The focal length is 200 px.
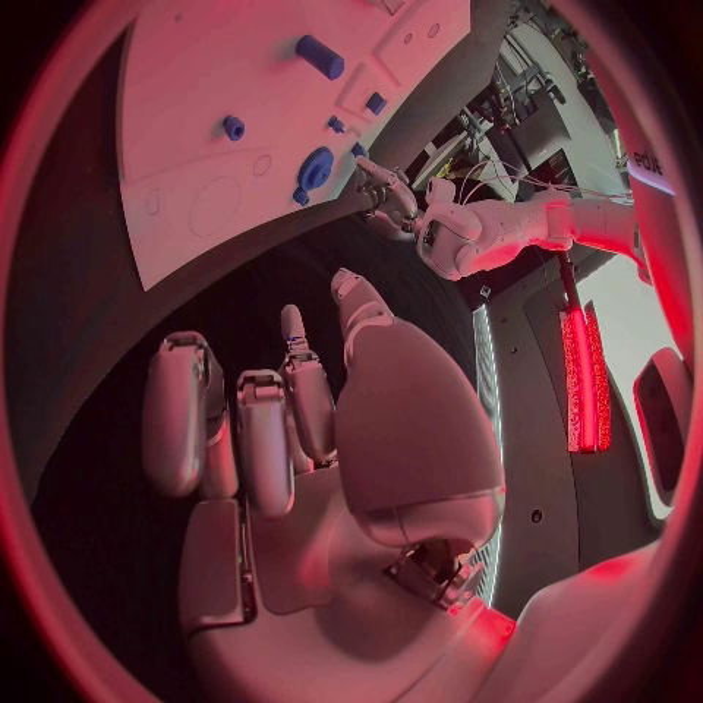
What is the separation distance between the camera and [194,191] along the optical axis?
0.120m

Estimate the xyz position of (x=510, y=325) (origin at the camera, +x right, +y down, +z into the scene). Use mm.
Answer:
(1818, -229, 1726)

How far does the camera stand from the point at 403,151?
1.400ft

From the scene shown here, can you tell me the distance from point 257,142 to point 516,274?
10.110 feet

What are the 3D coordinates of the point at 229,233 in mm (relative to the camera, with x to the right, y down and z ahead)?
(-149, -121, 208)

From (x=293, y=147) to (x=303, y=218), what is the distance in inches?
7.91

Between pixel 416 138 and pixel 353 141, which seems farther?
pixel 416 138

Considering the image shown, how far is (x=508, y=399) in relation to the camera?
1.282 metres

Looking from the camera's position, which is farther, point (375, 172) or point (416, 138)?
point (416, 138)

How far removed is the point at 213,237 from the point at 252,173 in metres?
0.077

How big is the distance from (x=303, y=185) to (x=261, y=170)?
0.084 metres

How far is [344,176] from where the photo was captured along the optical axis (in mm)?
339

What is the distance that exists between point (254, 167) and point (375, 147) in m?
0.287

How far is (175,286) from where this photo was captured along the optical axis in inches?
7.38

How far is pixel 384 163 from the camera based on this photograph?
0.418 metres

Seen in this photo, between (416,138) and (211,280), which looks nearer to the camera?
(211,280)

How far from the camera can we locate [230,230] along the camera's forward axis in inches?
8.13

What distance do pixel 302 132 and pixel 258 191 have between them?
7.6 cm

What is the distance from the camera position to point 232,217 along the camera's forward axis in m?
0.191

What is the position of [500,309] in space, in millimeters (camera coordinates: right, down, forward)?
(1944, -424, 2018)

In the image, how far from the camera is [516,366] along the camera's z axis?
54.58 inches
